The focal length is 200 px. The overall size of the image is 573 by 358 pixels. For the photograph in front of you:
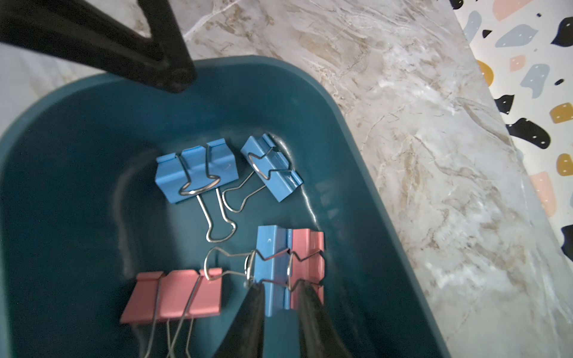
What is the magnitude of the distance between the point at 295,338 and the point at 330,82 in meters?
0.222

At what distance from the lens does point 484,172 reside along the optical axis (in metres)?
0.243

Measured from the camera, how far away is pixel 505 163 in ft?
0.846

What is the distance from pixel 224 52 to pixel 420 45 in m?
0.267

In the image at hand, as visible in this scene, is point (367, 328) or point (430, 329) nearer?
point (430, 329)

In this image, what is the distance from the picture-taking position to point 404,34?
0.276 m

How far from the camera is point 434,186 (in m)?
0.217

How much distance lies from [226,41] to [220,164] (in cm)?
13.3

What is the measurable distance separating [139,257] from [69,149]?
0.071m

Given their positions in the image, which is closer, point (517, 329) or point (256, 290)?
point (256, 290)

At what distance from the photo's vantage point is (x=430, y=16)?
30.6 cm

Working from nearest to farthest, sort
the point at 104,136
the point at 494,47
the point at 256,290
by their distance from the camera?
the point at 256,290, the point at 104,136, the point at 494,47

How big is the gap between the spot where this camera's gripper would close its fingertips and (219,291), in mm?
52

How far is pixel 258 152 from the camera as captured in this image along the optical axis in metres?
0.153

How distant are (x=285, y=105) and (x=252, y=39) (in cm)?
11.0

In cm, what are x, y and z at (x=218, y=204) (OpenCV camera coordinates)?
(-4.9, 1.9, 15.3)

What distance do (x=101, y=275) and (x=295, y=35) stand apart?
0.840 ft

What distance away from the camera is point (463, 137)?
0.251 m

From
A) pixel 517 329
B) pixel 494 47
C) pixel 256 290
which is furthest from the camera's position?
pixel 494 47

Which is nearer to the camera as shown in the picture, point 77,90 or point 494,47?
point 77,90

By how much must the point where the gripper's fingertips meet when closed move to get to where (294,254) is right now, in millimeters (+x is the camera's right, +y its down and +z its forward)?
(7, -5, 33)

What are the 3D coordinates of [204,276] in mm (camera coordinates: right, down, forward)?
(-49, 59, 128)

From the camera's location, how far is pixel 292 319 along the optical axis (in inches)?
5.74

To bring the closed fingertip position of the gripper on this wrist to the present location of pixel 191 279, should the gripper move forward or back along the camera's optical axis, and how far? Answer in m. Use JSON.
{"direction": "forward", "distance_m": 0.031}

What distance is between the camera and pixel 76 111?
0.315 feet

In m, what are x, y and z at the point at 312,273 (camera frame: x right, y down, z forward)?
(0.020, 0.060, 0.135)

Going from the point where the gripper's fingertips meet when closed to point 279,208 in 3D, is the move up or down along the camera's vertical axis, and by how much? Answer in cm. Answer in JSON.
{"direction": "up", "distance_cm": 2.7}
